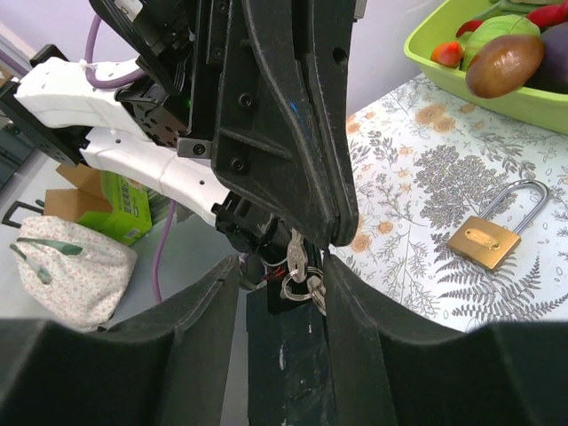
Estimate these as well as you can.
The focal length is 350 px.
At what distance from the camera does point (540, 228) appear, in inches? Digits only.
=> 13.9
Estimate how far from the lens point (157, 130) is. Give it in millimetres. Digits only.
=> 292
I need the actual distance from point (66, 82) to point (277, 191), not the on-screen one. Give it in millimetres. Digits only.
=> 318
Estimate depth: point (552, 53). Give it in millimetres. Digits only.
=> 347
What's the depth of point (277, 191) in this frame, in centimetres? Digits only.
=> 14.5
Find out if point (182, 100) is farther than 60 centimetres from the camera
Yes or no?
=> no
